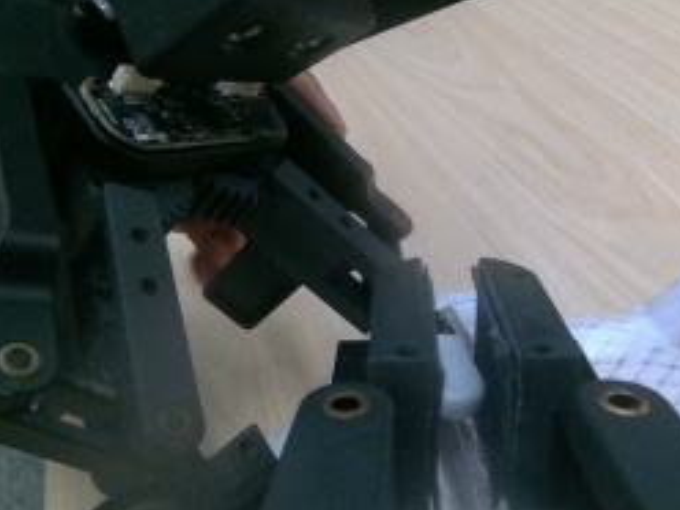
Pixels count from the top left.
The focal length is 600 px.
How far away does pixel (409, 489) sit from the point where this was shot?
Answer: Approx. 3 in
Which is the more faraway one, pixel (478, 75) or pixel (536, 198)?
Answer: Pixel (478, 75)
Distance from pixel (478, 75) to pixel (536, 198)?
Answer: Approx. 4 in
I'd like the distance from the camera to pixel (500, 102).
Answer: Approx. 12 in
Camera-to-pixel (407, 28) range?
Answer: Approx. 16 in
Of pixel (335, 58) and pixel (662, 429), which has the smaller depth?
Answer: Pixel (662, 429)
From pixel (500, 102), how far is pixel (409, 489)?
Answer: Approx. 11 in
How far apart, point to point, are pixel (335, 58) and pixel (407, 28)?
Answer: Approx. 2 in
